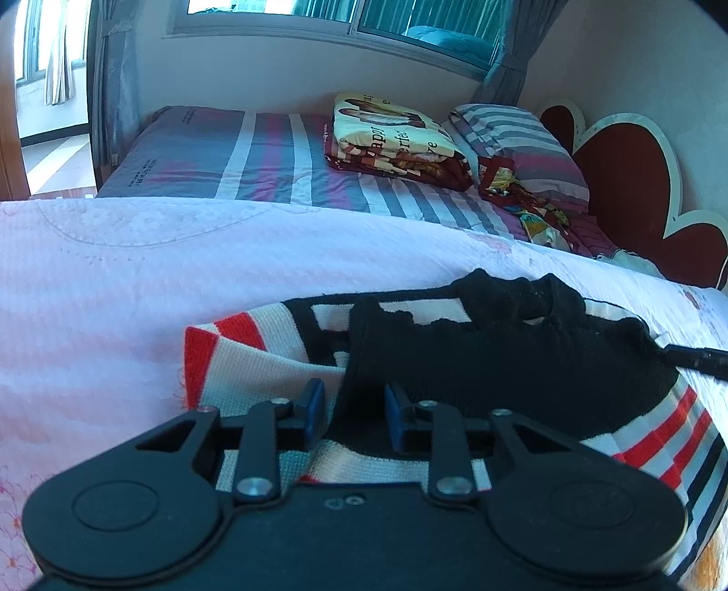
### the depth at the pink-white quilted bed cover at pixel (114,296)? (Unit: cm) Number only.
17.1

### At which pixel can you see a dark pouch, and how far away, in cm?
not found

